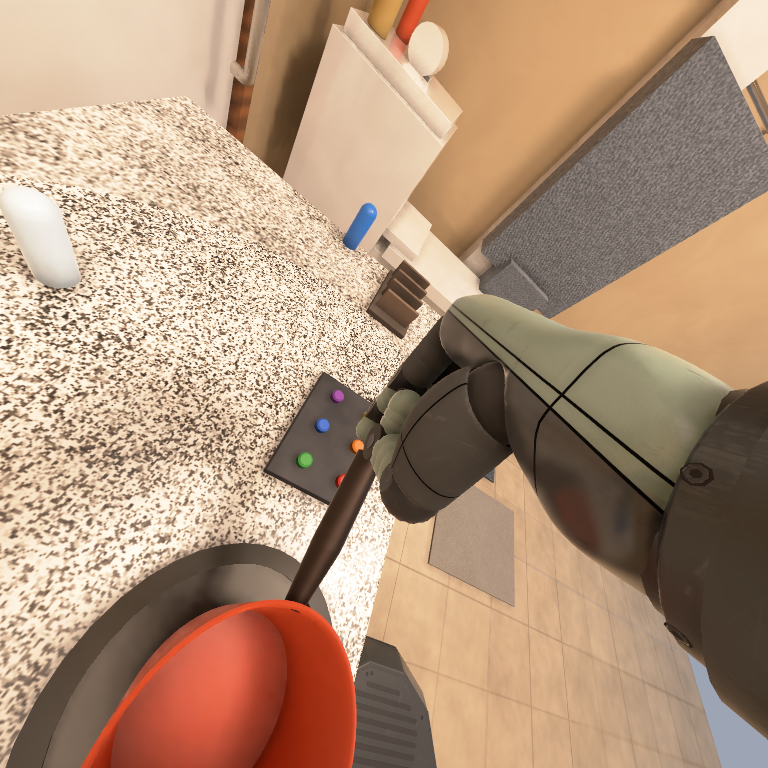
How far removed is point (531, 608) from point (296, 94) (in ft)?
8.811

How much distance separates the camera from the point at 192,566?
220mm

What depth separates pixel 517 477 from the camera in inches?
78.73

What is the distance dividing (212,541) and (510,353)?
0.282m

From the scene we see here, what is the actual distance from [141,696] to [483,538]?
1.690 meters

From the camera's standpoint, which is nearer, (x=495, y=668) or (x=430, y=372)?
(x=430, y=372)

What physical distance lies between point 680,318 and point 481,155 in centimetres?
146.2

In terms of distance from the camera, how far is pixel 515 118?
1233 mm

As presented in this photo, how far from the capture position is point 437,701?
109.8 centimetres

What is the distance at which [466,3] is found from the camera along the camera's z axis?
1054mm

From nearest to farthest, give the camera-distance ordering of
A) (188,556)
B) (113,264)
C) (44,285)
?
1. (188,556)
2. (44,285)
3. (113,264)

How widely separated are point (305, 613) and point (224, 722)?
0.104 meters

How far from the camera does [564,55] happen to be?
107.6cm

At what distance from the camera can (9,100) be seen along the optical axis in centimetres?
39.3

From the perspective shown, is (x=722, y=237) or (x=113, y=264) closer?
(x=113, y=264)

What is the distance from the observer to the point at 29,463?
20.3 centimetres

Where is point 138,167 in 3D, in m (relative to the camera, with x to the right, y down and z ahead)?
(-0.305, -0.269, 0.350)

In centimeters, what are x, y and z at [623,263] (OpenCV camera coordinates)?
(110.4, -55.5, 129.7)

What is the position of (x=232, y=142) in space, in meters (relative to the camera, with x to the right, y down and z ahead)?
(-0.251, -0.401, 0.467)

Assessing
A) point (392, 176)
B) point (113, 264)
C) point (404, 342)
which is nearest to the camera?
point (113, 264)

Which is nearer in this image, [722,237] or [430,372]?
[430,372]

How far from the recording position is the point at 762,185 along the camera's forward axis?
1008 millimetres

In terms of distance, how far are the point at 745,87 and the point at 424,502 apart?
6.334 feet
